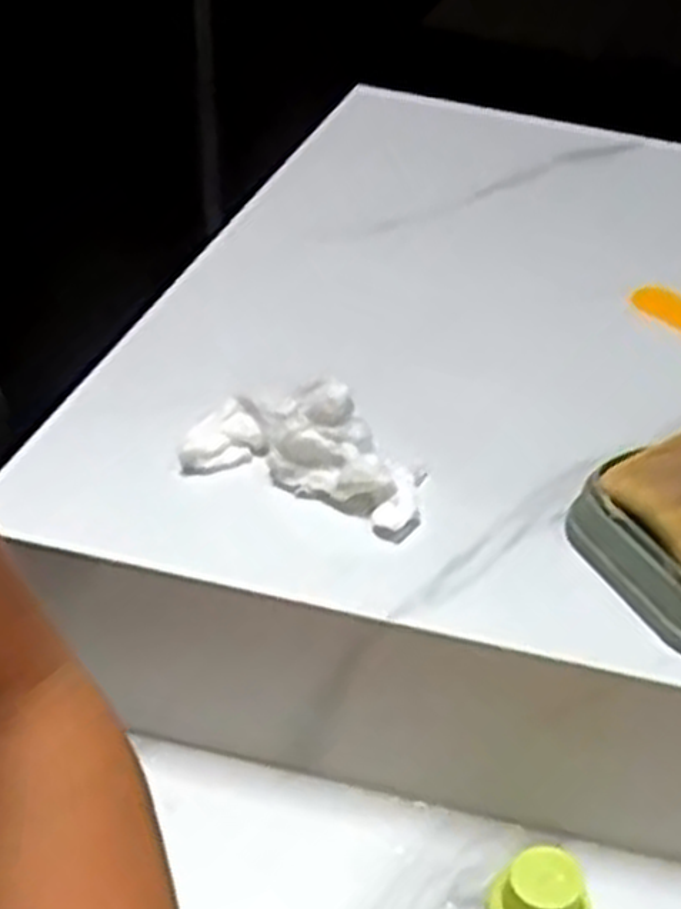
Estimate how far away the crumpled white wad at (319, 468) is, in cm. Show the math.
Edges: (183, 438), (420, 516)
Physical span ≈ 11.9 cm
Span in the image = √((420 − 183)² + (516 − 438)²) = 250 px
Focal length ≈ 1130 px
Distance from the camera = focal length × physical span / span in the image = 1130 × 11.9 / 250 = 53.8 cm
